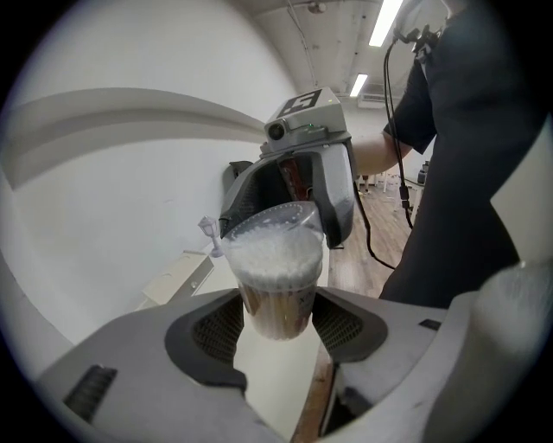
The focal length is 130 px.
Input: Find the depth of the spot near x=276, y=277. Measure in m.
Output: ~0.07m.
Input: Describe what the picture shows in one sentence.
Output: A gripper holds a clear plastic container with white contents in front of another gripper device, while a person in dark clothing stands at the right in a white-walled room with a wooden floor.
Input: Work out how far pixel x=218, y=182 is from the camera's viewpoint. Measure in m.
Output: ~0.82m.
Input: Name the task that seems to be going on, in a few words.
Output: Handling a clear container with grippers
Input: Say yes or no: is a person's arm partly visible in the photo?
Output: Yes, on the right.
